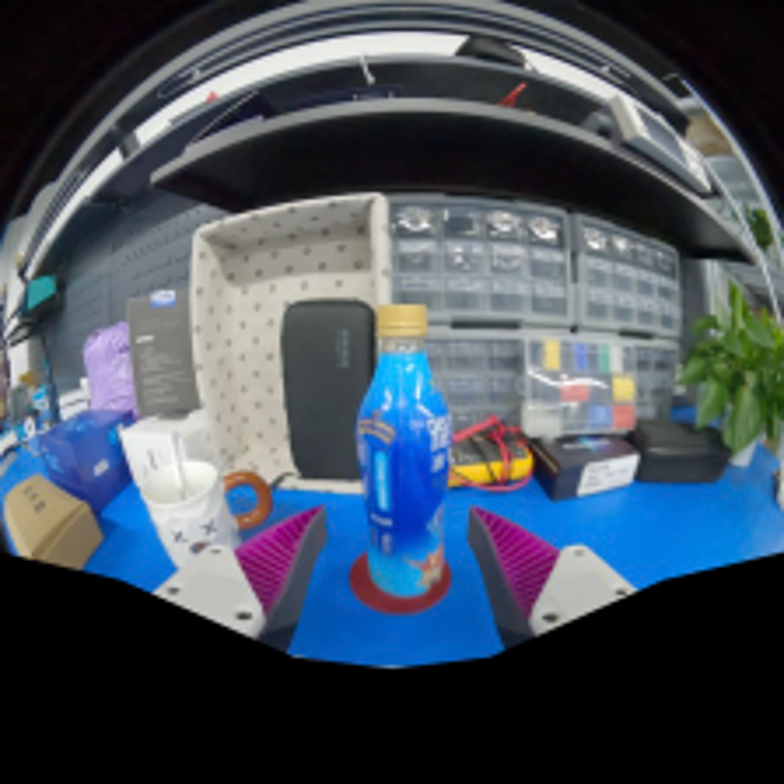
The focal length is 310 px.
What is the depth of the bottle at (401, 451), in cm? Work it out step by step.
Real size: about 5.3 cm
Endpoints: (358, 451), (446, 451)
Size in the image = 446 - 358 = 88 px
Depth = focal length * real size / size in the image = 310 * 5.3 / 88 = 18.7 cm
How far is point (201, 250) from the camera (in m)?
0.309
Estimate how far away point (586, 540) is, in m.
0.245
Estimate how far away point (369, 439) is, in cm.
17.7
